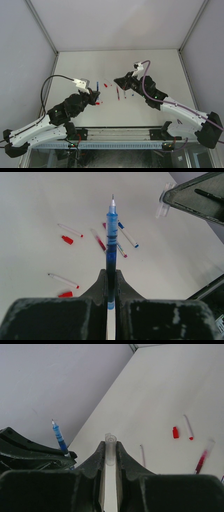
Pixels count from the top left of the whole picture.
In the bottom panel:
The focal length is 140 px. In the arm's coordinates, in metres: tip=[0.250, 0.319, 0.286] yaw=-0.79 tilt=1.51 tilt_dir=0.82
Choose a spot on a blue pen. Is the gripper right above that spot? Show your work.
Blue pen: pixel (59, 437)
Spot straight below the gripper: (179, 485)
Offset right in the image: about -0.091 m
Offset up in the image: about 0.037 m
Image right, in the arm's axes = (cos(yaw), sin(yaw)) = (cos(-0.79), sin(-0.79)) = (0.704, -0.710)
Image up, in the arm's axes = (-sin(yaw), cos(yaw)) = (0.710, 0.704)
Move = offset right * image right + offset up * image up = -0.091 * (0.704, -0.710) + 0.037 * (0.710, 0.704) = (-0.038, 0.091) m
New position = tip + move = (0.250, 0.319) + (-0.038, 0.091) = (0.212, 0.410) m
Distance to move = sqrt((-0.038)^2 + 0.091^2) = 0.099 m
Lined up (within 0.02 m)? 0.099 >= 0.02, so no
